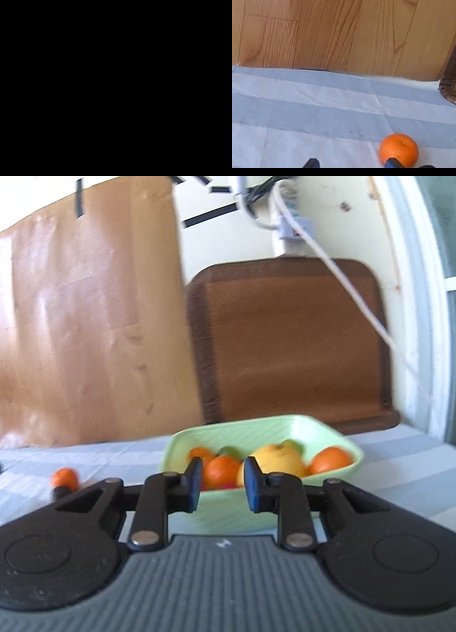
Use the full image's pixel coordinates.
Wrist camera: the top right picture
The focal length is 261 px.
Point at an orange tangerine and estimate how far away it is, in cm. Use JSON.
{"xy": [399, 149], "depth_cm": 24.0}
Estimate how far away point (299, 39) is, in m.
0.39
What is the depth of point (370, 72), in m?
0.45
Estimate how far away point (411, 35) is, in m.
0.43
